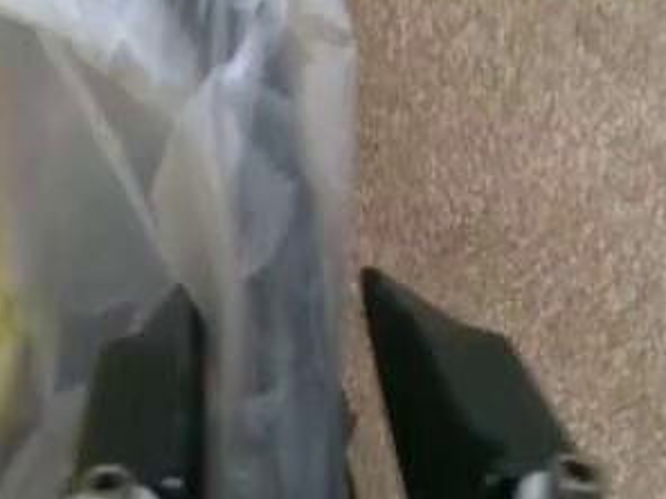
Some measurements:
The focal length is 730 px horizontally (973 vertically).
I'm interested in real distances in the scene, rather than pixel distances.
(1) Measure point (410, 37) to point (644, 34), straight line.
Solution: 0.098 m
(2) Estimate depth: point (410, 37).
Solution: 0.360 m
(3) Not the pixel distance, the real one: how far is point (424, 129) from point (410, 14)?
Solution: 0.043 m
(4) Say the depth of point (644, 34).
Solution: 0.348 m
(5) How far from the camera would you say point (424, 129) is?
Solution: 0.352 m
